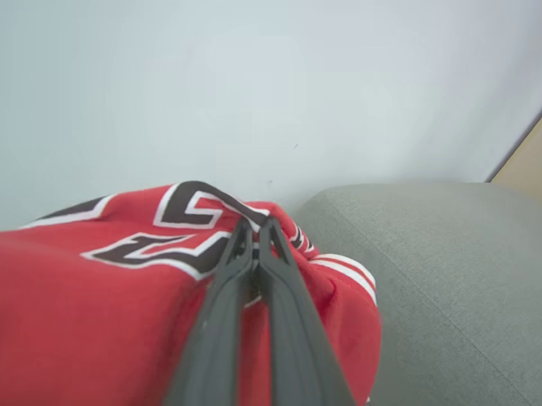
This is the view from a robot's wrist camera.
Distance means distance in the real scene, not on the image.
Point (147, 142) and point (263, 70) sit about 22.9 cm from each other.
Along the camera's viewing axis, point (480, 82) is 79.8 cm out.
Point (263, 70) lies at roughly 45.6 cm from the camera.
Point (385, 50) and point (147, 142) differ in depth, and the closer of them is point (147, 142).
In this photo, of point (162, 162) and point (391, 156), the more distant one is point (391, 156).
Looking through the camera, point (183, 49) is about 37.7 cm away.
The real-world distance between point (480, 82) and point (162, 162) is approximately 90.2 cm.
